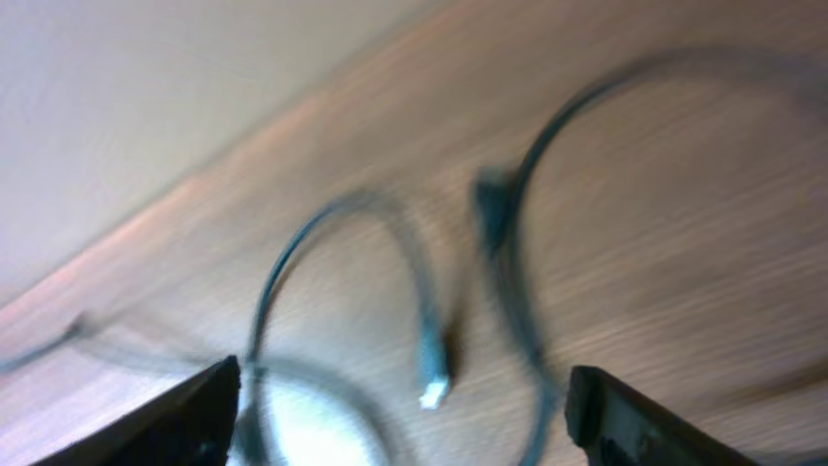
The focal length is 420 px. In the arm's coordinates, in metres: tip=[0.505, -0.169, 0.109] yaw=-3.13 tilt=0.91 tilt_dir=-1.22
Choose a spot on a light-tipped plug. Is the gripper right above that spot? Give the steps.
Light-tipped plug: pixel (436, 387)
Where the gripper would land: (509, 401)
Error right in the image: about -0.034 m
Error up in the image: about 0.006 m
Image right, in the arm's axes = (cos(yaw), sin(yaw)) = (cos(-3.13), sin(-3.13)) = (-1.000, -0.012)
Image up, in the arm's axes = (-sin(yaw), cos(yaw)) = (0.012, -1.000)
Move = error right * image right + error up * image up = -0.034 * (-1.000, -0.012) + 0.006 * (0.012, -1.000) = (0.034, -0.006) m
Goal = tip + move = (0.505, -0.169) + (0.034, -0.006) = (0.539, -0.175) m
Length of the move = sqrt(0.034^2 + (-0.006)^2) = 0.035 m
Lined up (within 0.02 m)? 0.035 >= 0.02, so no
